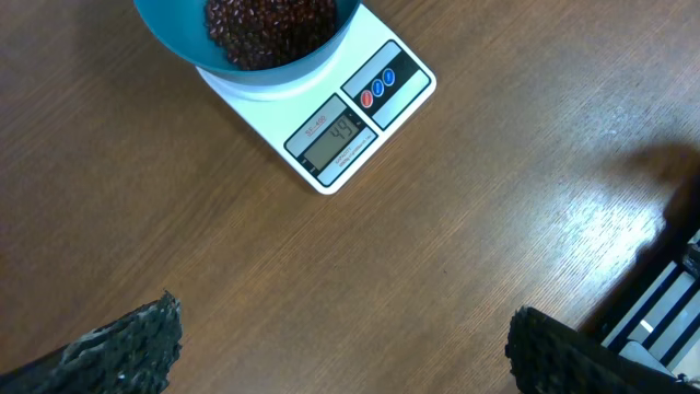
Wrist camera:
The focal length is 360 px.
Give the end-effector-frame move to the round teal-blue plastic bowl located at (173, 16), all three parts. Move 0.136 m to the left, 0.078 m up and 0.232 m forward.
In the approach direction, what's the distance between the fingertips and the scale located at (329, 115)? 0.248 m ahead.
Give me the depth of the blue button located at (387, 76). It's 0.325 m away.
How far apart sideways are the gripper tips and the scale, and in what direction? I'd say 0.019 m to the left.
